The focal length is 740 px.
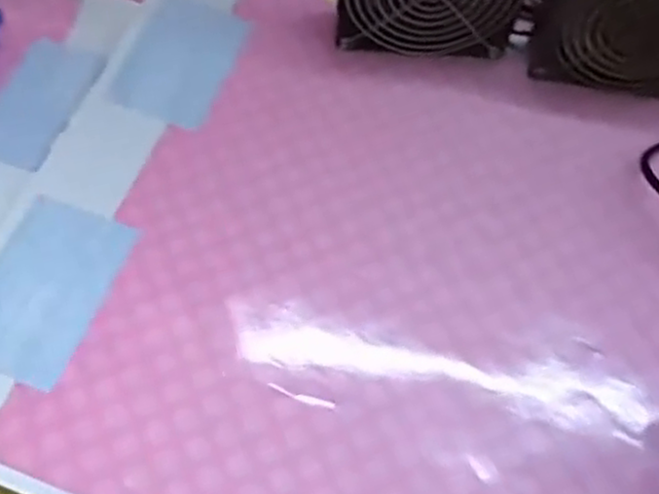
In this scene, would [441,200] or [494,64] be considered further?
[494,64]

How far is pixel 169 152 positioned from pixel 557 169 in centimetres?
24.8

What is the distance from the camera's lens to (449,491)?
379 millimetres

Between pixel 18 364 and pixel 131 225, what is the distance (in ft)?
0.342

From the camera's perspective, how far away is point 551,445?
396 mm

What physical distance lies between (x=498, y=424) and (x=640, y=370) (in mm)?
85

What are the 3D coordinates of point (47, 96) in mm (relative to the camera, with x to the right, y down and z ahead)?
(-192, -102, 477)

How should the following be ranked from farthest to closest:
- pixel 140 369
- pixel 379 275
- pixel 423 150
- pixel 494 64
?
pixel 494 64 > pixel 423 150 > pixel 379 275 > pixel 140 369

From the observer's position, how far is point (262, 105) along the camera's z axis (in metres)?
0.494

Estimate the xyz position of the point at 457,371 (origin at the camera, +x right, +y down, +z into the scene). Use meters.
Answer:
(0.067, 0.067, 0.412)

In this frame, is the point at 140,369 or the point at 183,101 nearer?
the point at 140,369

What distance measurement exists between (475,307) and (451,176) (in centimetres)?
8.8

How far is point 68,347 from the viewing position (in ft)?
1.285

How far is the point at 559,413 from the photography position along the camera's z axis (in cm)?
40.3

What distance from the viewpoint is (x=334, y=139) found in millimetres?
480

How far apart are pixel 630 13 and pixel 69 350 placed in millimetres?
390

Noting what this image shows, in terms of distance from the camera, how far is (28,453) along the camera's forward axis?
36.1 cm

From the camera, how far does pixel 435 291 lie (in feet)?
1.420

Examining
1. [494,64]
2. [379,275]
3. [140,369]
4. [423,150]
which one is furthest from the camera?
[494,64]

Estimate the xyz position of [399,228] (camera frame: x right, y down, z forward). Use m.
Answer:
(0.041, -0.012, 0.450)

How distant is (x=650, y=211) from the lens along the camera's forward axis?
1.515ft

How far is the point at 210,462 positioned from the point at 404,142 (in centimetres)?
23.4

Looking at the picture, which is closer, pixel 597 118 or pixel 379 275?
pixel 379 275
